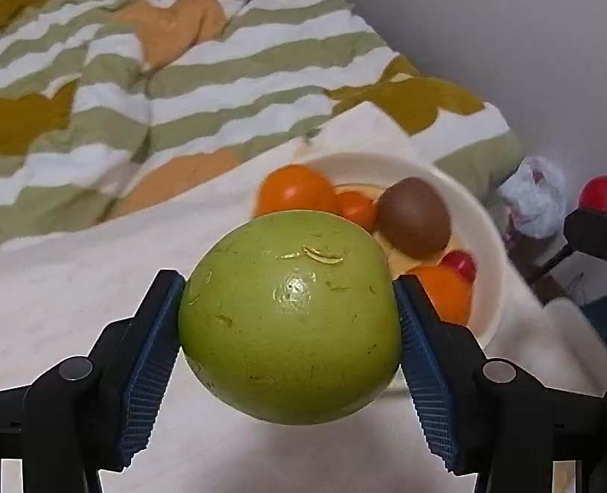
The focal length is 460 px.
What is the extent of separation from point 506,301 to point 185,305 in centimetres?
30.6

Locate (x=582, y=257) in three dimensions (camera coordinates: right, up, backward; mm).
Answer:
(554, -44, -795)

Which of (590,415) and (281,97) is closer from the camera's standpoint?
(590,415)

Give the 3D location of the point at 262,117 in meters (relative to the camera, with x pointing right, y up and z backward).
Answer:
(-0.059, 0.185, -0.639)

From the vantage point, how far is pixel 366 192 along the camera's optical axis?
38.0 centimetres

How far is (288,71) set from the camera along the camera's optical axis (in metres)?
0.761

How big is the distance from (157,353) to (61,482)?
0.137ft

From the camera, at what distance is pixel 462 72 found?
0.903 metres

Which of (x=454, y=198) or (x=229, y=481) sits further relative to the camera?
(x=454, y=198)

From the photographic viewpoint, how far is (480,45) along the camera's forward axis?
82.3 centimetres

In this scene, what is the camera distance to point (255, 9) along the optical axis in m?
0.854

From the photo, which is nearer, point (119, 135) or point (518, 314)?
point (518, 314)

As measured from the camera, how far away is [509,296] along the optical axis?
0.341 metres

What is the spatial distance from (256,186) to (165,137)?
327 millimetres

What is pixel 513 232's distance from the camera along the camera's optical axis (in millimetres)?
839

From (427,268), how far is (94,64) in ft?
2.019

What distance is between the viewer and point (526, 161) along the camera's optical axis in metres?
0.825

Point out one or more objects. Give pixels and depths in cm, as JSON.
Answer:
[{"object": "green apple", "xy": [291, 316], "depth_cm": 8.8}]
